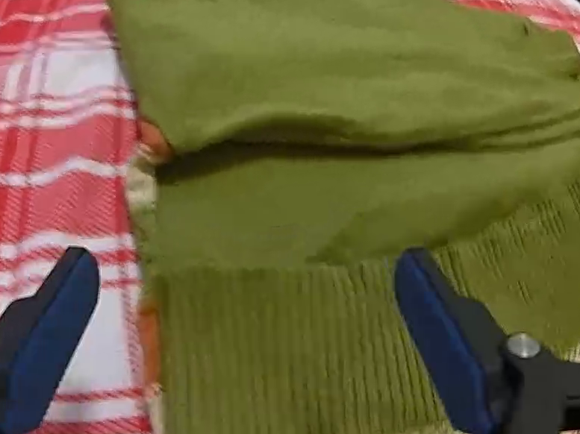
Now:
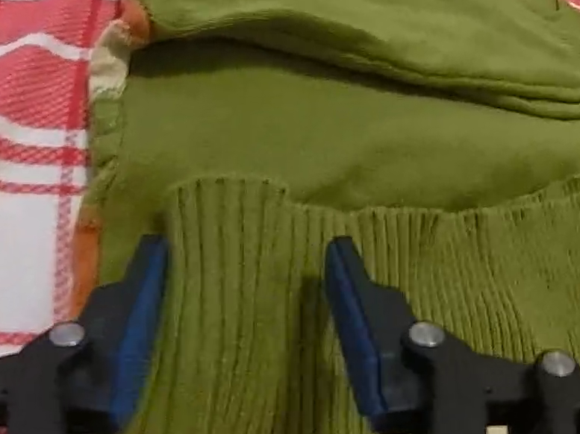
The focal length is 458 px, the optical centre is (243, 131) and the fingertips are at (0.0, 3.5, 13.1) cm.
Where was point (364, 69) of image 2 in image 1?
[346, 146]
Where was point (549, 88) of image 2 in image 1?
[516, 122]
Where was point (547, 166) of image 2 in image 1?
[515, 195]
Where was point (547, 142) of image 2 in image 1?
[515, 172]
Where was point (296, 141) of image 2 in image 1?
[295, 218]
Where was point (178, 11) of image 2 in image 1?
[188, 130]
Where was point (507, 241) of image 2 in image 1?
[481, 268]
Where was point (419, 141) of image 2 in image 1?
[396, 197]
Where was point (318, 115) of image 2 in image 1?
[310, 194]
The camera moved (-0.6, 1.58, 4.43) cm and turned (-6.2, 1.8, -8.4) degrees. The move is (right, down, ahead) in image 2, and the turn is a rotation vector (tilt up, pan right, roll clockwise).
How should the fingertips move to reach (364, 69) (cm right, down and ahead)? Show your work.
In image 1: (346, 146)
Lens distortion: small
With the camera's turn undone = (346, 146) rotated by (6.2, -1.8, 8.4) degrees = (331, 110)
Parallax in y = 110 - 69 = 41 px
Pixels from centre = 110 - 131 = -21 px
Depth = (focal length * move down - pixels from centre * move ahead) / parallax = (458 * 1.58 - (-21) * 4.43) / 41 = (723.64 - (-93.03)) / 41 = 816.67 / 41 = 19.9 cm
Right of the camera: about 5.4 cm
Down from the camera: about -2.8 cm
From the fingertips = (right, down, depth) - fingertips = (5.4, -2.8, 19.9) - (0.0, 3.5, 13.1) = (5.4, -6.3, 6.8) cm
Between the fingers? no
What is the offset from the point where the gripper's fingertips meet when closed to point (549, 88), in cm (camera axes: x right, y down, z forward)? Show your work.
In image 1: (516, 122)
Lens distortion: too large to triangulate
Depth by eye: about 22.5 cm
Right of the camera: about 17.9 cm
Down from the camera: about -2.5 cm
From the fingertips = (right, down, depth) - fingertips = (17.9, -2.5, 22.5) - (0.0, 3.5, 13.1) = (17.9, -6.0, 9.4) cm
Between the fingers? no
